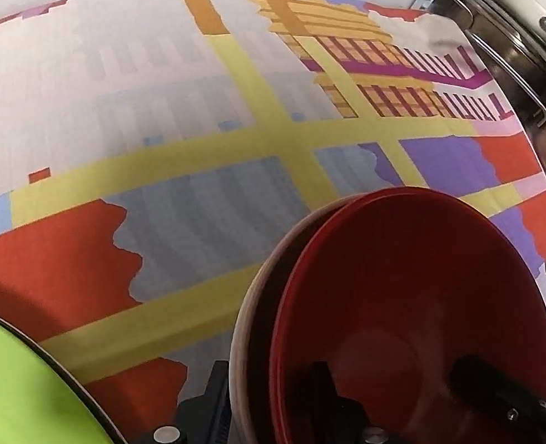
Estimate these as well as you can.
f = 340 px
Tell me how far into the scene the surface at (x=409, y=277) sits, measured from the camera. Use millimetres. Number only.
130

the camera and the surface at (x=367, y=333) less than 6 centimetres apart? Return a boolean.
False

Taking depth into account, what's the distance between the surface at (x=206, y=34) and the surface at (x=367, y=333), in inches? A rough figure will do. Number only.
10

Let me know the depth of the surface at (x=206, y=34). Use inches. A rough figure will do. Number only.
10

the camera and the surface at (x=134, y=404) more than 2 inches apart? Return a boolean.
True

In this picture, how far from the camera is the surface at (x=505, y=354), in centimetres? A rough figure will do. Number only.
11

